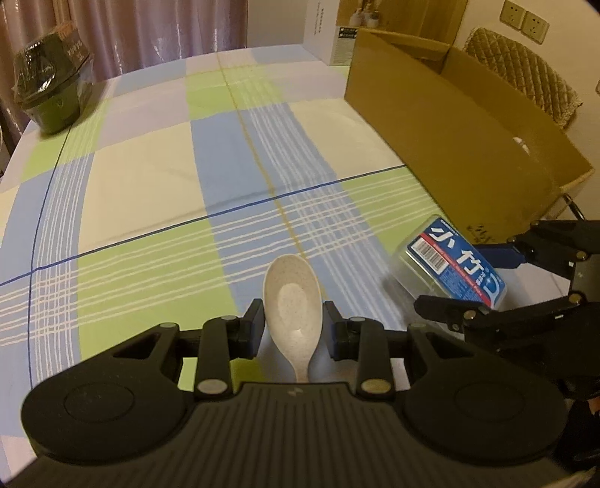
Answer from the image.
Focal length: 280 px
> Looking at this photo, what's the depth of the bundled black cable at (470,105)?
Not in the image.
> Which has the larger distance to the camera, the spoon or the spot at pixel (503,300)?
The spot at pixel (503,300).
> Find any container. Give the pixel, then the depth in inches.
(465,124), 8.9 inches
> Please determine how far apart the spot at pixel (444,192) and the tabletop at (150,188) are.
13.1 inches.
